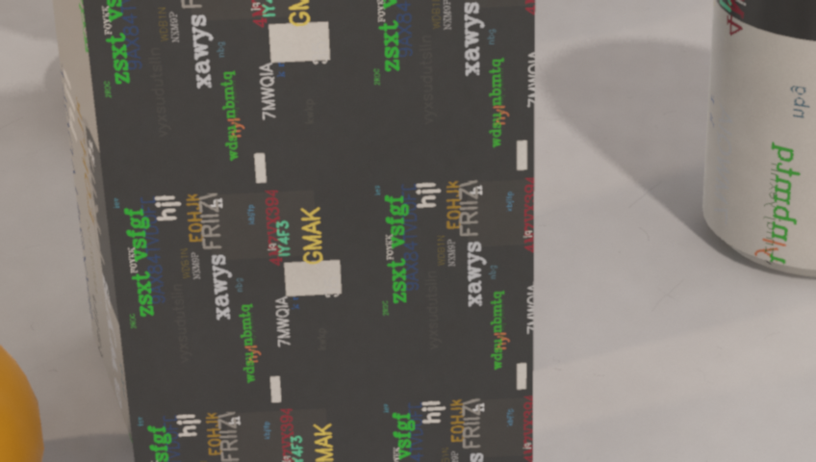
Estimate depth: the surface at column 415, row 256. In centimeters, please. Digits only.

43.5

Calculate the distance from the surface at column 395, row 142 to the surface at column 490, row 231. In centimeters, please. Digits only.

3.1

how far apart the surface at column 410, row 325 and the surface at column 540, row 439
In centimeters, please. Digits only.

11.1

